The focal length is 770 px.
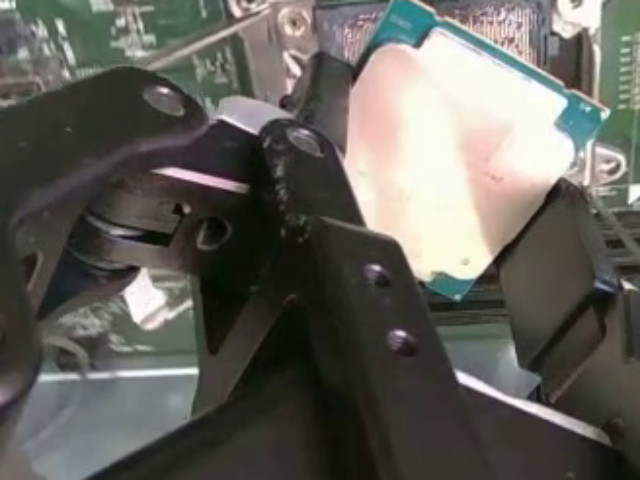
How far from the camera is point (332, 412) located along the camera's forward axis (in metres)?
0.07

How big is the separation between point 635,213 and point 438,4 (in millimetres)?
88

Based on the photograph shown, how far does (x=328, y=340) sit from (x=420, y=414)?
0.01 meters

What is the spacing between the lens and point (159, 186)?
0.335 feet

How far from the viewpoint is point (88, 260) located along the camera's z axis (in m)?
0.10

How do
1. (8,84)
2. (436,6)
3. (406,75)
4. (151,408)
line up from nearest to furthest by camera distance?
(406,75) < (436,6) < (8,84) < (151,408)

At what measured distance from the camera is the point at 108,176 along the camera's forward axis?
0.301 feet

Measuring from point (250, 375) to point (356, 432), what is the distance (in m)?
0.03

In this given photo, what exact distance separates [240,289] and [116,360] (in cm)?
17.9

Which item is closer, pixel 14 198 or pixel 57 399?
pixel 14 198

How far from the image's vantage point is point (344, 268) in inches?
3.36

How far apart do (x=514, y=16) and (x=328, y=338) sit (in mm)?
138

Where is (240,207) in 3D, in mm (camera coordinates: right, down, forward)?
(-11, -5, 108)

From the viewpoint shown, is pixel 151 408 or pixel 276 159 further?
pixel 151 408

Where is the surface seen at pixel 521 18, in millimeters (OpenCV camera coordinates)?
(51, -56, 190)

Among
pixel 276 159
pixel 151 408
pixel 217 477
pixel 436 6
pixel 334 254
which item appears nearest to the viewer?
pixel 217 477

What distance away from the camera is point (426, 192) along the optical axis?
0.463 ft

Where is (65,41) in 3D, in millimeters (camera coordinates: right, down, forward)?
(-68, -54, 212)

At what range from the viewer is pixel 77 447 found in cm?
25.0

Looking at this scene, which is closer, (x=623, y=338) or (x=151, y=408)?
(x=623, y=338)

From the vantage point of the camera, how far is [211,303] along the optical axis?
11.1 centimetres

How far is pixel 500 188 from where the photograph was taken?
5.61 inches

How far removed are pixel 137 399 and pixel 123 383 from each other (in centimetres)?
1.0
